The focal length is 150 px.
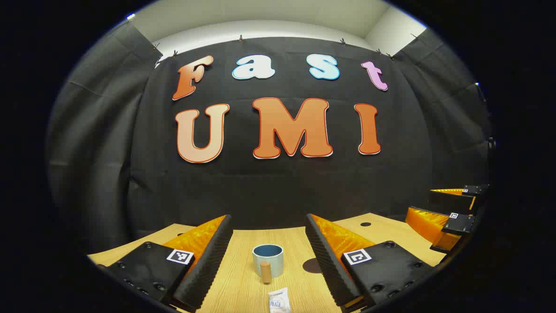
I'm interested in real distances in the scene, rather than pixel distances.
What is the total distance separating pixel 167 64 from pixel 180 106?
500mm

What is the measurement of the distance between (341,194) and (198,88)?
101.1cm

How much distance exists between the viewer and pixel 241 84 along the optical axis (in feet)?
2.296

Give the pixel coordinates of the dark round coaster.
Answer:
(311,266)

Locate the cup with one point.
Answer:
(267, 259)

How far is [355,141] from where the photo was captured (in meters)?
0.722

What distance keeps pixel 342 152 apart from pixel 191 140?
0.766 m

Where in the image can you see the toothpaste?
(280, 306)

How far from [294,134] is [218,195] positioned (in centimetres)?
49.2

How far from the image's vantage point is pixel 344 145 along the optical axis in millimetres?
717

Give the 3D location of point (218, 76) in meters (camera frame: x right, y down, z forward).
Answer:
(-0.326, -0.515, 0.693)

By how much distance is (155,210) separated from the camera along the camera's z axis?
60.3 cm

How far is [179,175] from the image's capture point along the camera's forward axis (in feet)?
2.127

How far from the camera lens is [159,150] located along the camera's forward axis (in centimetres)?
64.2

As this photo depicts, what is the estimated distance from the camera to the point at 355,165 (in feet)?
2.343

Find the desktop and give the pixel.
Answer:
[241,286]

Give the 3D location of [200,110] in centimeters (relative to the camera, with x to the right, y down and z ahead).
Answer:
(-39.8, -27.6, 67.4)

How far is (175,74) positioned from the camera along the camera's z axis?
2.203 feet
